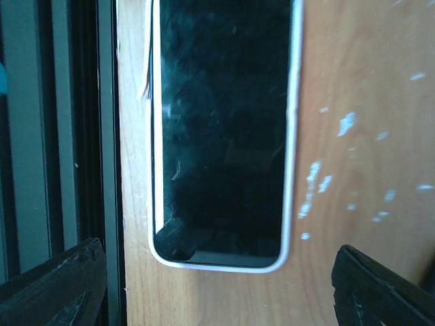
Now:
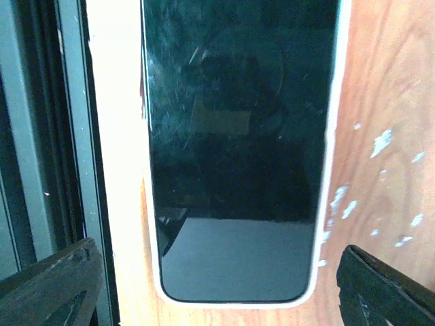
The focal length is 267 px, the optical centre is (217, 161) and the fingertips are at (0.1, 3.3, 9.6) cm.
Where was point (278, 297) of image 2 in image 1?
[256, 263]
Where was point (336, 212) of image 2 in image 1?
[313, 186]
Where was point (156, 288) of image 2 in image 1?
[150, 249]
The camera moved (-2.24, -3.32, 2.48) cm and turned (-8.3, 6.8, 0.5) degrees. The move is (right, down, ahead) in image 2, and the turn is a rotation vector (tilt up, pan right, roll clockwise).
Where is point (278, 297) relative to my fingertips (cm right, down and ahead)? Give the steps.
Match in image 1: (256, 263)
Lens distortion: small
Without the rotation = (256, 263) rotated by (8.3, -6.8, -0.5) degrees = (224, 220)
Disparity in y = 220 - 297 = -77 px
Pixels from centre = 220 - 161 = 59 px
Depth = (focal length × move down - pixels from centre × move ahead) / disparity = (267 × (-3.32) - 59 × 2.48) / (-77) = (-886.44 - 146.32) / (-77) = -1032.76 / (-77) = 13.4 cm
Right of the camera = (x - centre x) × depth / focal length = (278 - 217) × 13.4 / 267 = 3.1 cm
Down from the camera = (y - centre y) × depth / focal length = (297 - 161) × 13.4 / 267 = 6.8 cm
Offset = (right, down, depth) - fingertips = (3.1, 6.8, 13.4) - (0.1, 3.3, 9.6) = (3.0, 3.5, 3.8) cm
Between the fingers? no
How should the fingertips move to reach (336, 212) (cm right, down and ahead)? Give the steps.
Match in image 1: (313, 186)
Lens distortion: small
Without the rotation = (313, 186) rotated by (8.3, -6.8, -0.5) degrees = (278, 146)
Disparity in y = 146 - 212 = -66 px
Pixels from centre = 146 - 161 = -15 px
Depth = (focal length × move down - pixels from centre × move ahead) / disparity = (267 × (-3.32) - (-15) × 2.48) / (-66) = (-886.44 - (-37.2)) / (-66) = -849.24 / (-66) = 12.9 cm
Right of the camera = (x - centre x) × depth / focal length = (336 - 217) × 12.9 / 267 = 5.7 cm
Down from the camera = (y - centre y) × depth / focal length = (212 - 161) × 12.9 / 267 = 2.5 cm
Offset = (right, down, depth) - fingertips = (5.7, 2.5, 12.9) - (0.1, 3.3, 9.6) = (5.6, -0.8, 3.3) cm
Between the fingers? no
